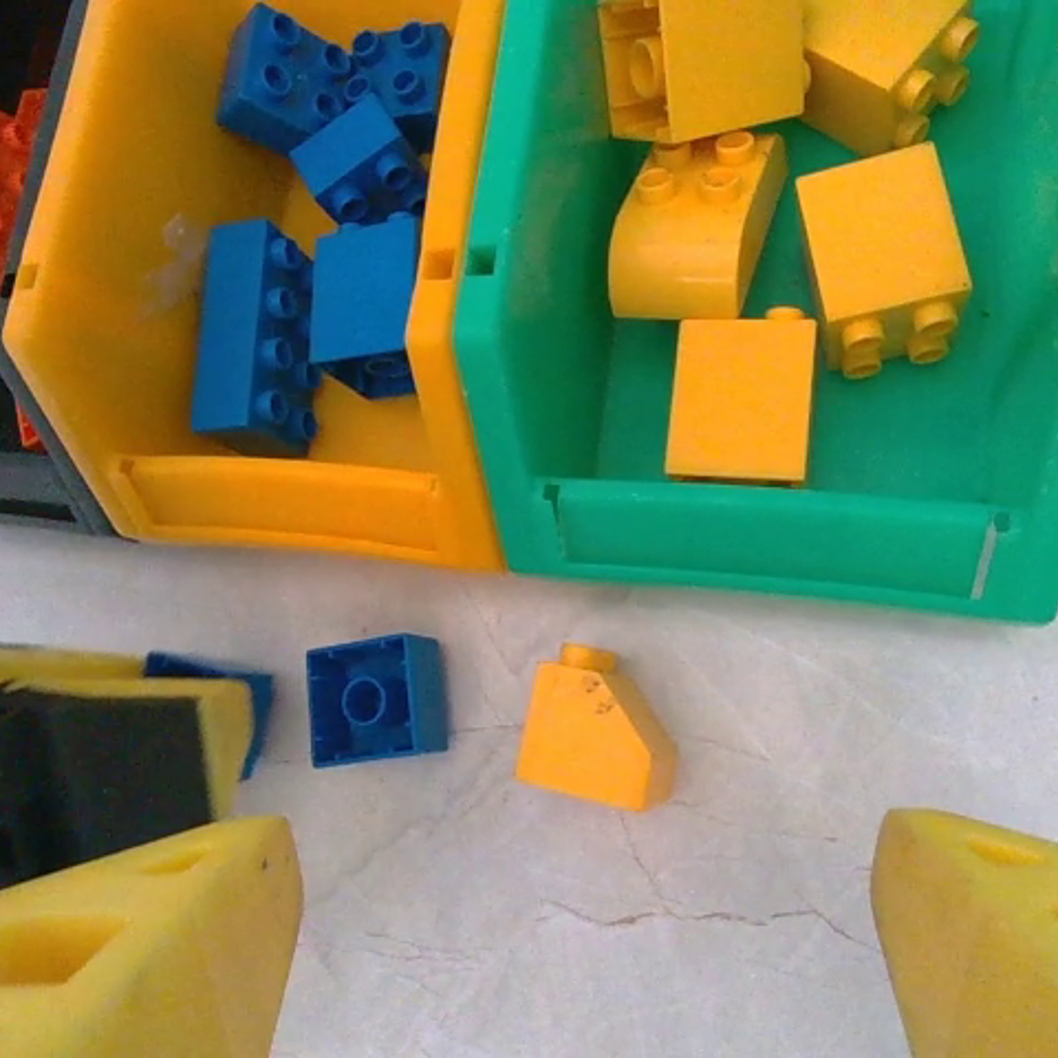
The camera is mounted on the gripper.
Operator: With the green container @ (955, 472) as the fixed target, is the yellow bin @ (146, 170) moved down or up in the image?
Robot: Down.
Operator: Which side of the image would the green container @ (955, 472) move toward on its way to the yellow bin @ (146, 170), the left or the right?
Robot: Left.
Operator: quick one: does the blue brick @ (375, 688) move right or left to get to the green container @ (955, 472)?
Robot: Right.
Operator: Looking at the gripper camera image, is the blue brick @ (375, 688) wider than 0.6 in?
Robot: Yes.
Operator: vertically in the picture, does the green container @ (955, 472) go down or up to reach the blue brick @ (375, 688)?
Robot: Down.
